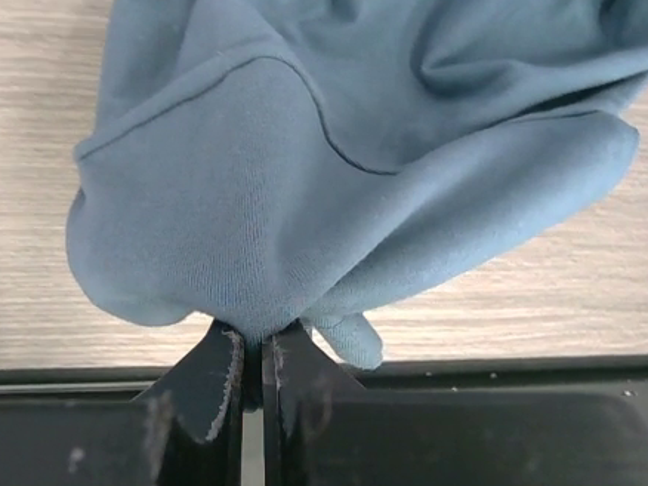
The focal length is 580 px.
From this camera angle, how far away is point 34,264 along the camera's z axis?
26.8cm

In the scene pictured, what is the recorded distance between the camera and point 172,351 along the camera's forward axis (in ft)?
0.98

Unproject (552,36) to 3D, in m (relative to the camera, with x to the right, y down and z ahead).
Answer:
(0.107, -0.097, 0.280)

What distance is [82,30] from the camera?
24.8 centimetres

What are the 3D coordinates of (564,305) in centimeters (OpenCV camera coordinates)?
(14.2, 3.7, 35.8)

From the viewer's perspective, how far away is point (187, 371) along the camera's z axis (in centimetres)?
9.3

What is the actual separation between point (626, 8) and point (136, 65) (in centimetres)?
22.6

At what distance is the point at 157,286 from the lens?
0.493 ft

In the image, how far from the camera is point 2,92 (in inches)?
9.67

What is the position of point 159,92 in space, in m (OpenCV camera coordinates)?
(-0.065, -0.059, 0.223)

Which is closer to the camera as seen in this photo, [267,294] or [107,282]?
[267,294]

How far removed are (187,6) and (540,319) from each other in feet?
0.86

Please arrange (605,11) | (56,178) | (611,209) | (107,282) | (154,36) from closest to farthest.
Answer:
(107,282)
(154,36)
(56,178)
(605,11)
(611,209)

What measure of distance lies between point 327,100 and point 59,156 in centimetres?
12.6

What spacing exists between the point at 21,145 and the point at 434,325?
0.23 metres

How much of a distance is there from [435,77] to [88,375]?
0.739ft

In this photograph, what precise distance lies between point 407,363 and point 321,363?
0.817 ft

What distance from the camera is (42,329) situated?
277mm

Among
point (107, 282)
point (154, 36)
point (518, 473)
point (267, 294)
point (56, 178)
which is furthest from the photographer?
point (56, 178)

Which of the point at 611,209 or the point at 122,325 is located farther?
the point at 611,209

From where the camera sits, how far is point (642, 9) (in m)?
0.28

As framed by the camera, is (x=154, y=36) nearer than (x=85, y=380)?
Yes

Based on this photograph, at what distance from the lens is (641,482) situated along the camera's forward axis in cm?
3.4
